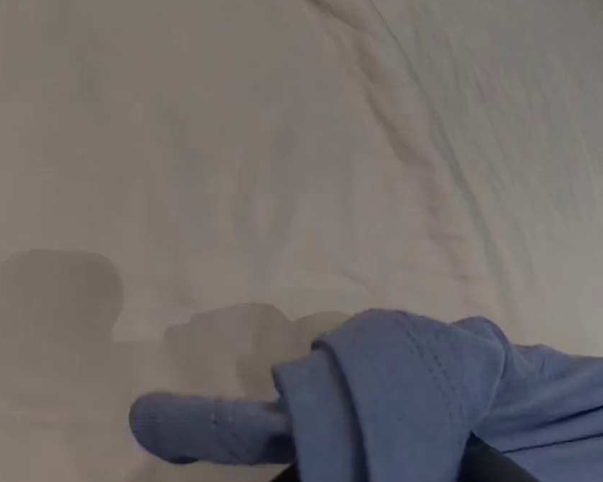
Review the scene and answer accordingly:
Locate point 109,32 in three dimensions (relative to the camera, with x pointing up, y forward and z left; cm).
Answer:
(8.7, 15.3, 8.8)

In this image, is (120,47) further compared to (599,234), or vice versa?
(599,234)

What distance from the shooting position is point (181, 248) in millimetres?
136

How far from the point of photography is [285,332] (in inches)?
5.44

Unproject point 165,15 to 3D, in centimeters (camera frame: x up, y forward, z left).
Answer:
(10.2, 16.8, 6.9)

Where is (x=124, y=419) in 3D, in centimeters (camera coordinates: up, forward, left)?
(-5.1, 10.9, 5.5)

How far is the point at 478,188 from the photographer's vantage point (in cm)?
21.1

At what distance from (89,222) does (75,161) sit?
0.076 feet

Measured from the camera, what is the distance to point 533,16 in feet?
1.229

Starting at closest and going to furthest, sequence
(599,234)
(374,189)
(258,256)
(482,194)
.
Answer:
1. (258,256)
2. (374,189)
3. (482,194)
4. (599,234)

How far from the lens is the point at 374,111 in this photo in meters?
0.199

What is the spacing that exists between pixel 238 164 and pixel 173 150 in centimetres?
2.6

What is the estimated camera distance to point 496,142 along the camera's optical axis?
0.236 metres

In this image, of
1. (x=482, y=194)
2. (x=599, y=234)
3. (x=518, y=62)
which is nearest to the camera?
(x=482, y=194)

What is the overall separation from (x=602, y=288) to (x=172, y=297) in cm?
27.1

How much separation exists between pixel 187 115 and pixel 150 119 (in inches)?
0.61

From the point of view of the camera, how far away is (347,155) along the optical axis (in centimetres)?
18.0

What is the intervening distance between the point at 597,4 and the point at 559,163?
781 mm

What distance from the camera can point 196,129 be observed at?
15.5cm

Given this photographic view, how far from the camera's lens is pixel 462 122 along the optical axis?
22.8 centimetres

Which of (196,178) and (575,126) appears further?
(575,126)

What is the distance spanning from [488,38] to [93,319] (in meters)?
0.343

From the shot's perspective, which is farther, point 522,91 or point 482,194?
point 522,91
